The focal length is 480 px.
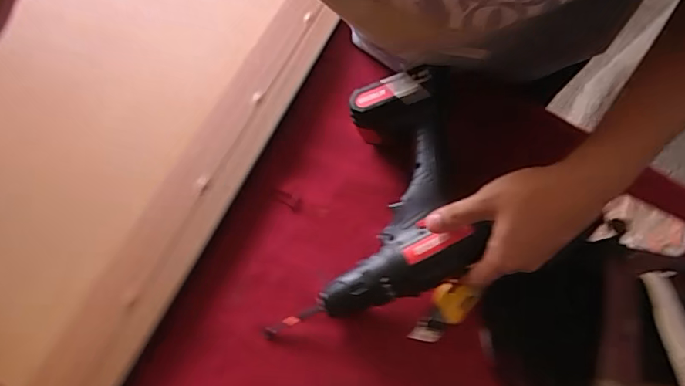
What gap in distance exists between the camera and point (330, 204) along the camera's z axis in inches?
20.58

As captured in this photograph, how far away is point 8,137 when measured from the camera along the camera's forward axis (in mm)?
554

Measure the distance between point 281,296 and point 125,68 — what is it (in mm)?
364

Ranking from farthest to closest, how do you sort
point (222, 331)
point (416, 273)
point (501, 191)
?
1. point (222, 331)
2. point (416, 273)
3. point (501, 191)

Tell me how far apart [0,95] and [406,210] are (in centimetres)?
48.2

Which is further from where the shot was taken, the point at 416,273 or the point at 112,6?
the point at 112,6

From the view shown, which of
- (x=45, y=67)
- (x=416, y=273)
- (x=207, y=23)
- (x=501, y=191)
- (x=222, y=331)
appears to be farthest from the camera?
(x=207, y=23)

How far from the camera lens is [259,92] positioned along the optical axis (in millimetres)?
576

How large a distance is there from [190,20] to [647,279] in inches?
24.25

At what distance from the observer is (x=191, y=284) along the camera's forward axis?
48.3 cm

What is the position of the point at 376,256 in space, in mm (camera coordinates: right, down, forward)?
(31, 58, 437)

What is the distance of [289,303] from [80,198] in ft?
0.975

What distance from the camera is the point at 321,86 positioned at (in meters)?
0.581

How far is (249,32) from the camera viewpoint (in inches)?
24.62

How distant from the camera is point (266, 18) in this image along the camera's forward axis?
2.068 ft

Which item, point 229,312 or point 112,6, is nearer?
point 229,312

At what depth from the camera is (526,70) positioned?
603 millimetres

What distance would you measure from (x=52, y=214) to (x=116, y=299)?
0.164 meters

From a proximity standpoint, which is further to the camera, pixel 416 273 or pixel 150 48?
pixel 150 48

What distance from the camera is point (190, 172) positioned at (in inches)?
20.96

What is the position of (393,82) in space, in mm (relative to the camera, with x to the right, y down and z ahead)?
(51, -112, 488)

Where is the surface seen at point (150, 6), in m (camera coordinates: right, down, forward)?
(-0.268, -0.261, 0.673)

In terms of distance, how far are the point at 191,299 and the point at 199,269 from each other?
30 millimetres
